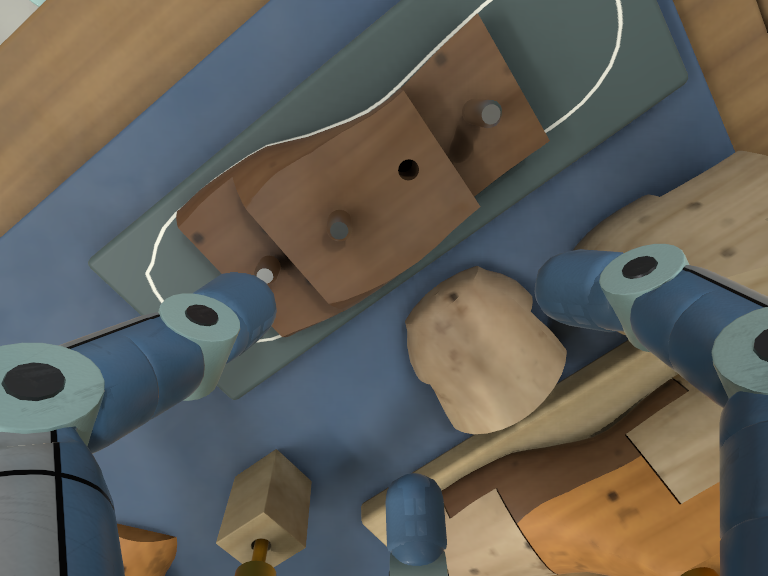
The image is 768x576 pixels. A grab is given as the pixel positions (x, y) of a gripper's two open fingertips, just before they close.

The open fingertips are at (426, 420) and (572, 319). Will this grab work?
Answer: Yes

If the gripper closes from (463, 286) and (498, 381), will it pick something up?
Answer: No

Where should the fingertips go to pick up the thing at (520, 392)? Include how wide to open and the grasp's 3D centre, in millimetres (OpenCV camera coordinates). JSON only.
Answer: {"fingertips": [[416, 415], [568, 297]], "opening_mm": 89, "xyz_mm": [48, 33, 222]}

